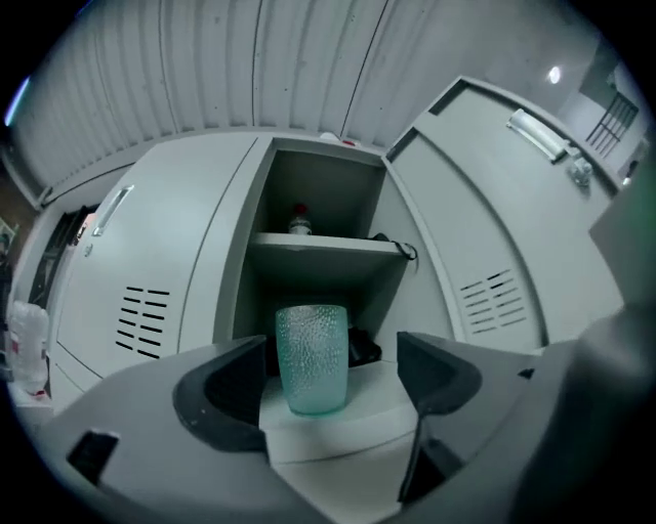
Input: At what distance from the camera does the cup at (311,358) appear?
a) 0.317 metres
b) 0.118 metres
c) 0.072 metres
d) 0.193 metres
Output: b
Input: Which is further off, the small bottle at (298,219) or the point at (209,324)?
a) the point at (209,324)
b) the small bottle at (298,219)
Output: b
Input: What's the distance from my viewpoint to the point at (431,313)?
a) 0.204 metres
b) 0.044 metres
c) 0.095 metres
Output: a
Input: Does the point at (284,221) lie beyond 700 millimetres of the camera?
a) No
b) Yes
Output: a
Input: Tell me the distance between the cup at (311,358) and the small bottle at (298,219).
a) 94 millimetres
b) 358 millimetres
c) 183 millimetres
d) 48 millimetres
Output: b
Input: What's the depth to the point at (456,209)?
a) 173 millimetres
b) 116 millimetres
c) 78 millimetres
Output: a
